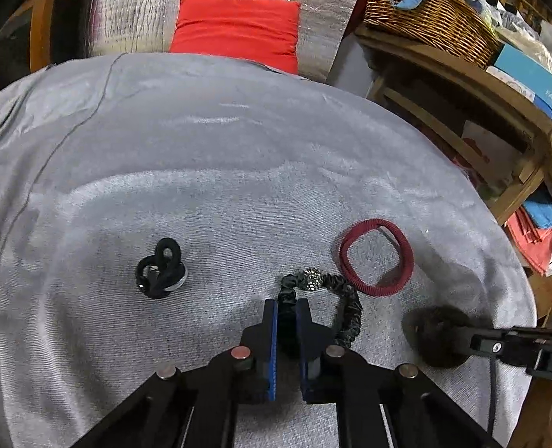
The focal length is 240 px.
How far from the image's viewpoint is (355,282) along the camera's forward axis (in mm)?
144

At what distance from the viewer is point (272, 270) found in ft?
0.47

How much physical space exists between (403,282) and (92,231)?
222 mm

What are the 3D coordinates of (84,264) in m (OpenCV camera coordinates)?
(-0.128, 0.023, 0.119)

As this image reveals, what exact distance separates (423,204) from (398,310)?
0.569ft

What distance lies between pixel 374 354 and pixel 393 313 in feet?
0.11

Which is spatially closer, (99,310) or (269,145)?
(99,310)

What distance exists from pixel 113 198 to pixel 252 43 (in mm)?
651

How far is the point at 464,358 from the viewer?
4.09 inches

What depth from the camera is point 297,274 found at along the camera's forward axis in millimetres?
143

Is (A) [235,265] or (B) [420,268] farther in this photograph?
(B) [420,268]

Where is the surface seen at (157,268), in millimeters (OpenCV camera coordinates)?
(-66, 24, 120)

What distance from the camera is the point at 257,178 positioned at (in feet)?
0.65

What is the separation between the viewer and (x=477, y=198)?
1.155 feet

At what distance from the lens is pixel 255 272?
14.0cm

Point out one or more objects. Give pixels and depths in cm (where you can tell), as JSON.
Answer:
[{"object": "grey cloth", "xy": [213, 165], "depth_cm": 20.0}, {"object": "beaded silver charm", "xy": [313, 279], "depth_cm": 13.7}, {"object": "maroon elastic band", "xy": [376, 256]}, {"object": "small black knotted tie", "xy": [161, 270]}]

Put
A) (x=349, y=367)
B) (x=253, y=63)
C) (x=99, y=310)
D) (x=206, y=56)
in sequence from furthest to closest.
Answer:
(x=253, y=63), (x=206, y=56), (x=99, y=310), (x=349, y=367)

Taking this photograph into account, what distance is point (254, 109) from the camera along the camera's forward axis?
0.31 metres
